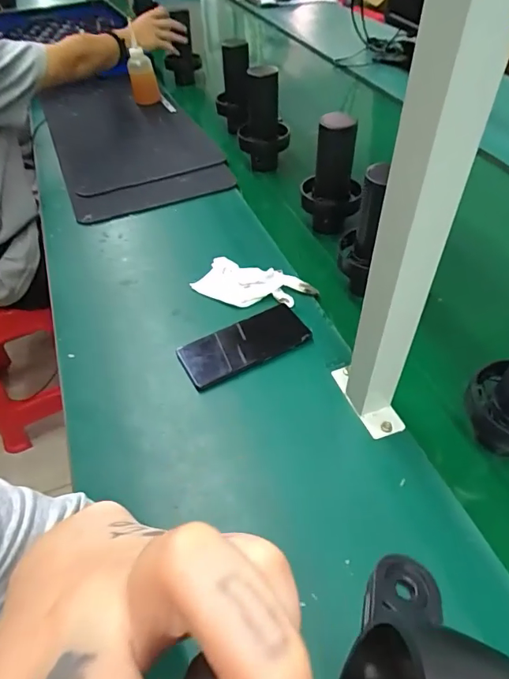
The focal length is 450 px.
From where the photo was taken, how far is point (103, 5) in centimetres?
127.0

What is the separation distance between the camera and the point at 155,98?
3.351 feet

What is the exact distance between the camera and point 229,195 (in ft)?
2.639

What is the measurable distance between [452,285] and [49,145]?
816 mm

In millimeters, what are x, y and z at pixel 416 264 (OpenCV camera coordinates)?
(128, -59, 356)

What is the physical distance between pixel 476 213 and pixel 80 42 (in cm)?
78.7

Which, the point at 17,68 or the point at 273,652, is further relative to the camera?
the point at 17,68

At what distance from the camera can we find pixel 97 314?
2.023 ft

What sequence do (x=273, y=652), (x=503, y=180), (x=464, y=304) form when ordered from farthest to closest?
1. (x=503, y=180)
2. (x=464, y=304)
3. (x=273, y=652)

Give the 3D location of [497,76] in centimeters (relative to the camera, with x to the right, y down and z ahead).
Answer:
(14.1, -15.2, 26.3)

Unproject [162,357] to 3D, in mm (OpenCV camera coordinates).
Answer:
(-117, 23, 571)

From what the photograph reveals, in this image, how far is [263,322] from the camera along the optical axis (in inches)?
23.00

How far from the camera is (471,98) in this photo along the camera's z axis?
26.3 centimetres

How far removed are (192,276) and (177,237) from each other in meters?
0.097

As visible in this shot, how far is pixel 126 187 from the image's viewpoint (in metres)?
0.822

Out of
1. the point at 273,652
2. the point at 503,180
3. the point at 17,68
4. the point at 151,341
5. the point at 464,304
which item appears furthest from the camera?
the point at 503,180

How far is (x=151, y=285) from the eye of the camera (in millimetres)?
649

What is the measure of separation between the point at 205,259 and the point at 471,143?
439mm

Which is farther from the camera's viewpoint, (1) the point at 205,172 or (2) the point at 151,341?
(1) the point at 205,172

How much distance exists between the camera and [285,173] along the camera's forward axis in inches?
34.84

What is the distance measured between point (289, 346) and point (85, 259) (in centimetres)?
35.3

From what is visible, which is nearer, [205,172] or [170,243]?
[170,243]

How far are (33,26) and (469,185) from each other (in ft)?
4.075
